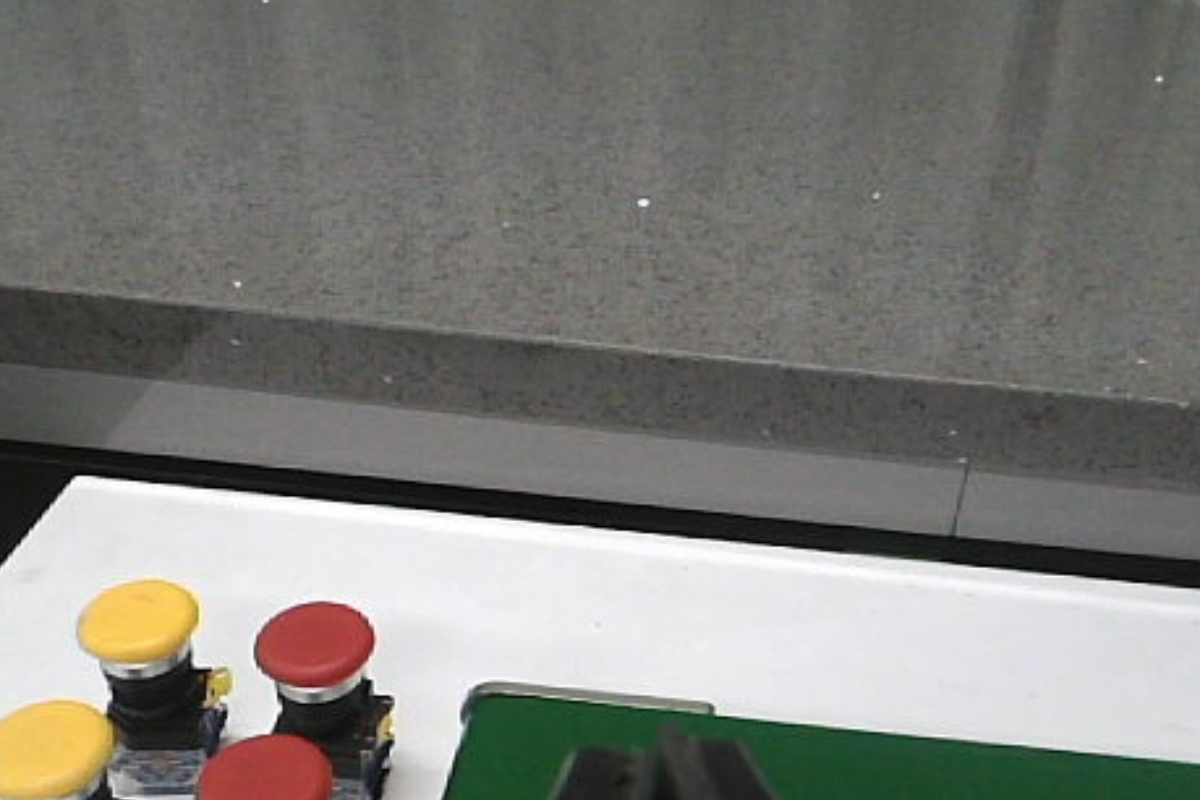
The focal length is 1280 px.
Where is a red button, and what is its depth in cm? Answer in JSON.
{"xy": [265, 788], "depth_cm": 36.7}
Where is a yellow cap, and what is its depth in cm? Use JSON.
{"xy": [45, 751], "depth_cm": 37.3}
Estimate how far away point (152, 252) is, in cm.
58.5
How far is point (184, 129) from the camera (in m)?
0.707
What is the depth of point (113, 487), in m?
0.606
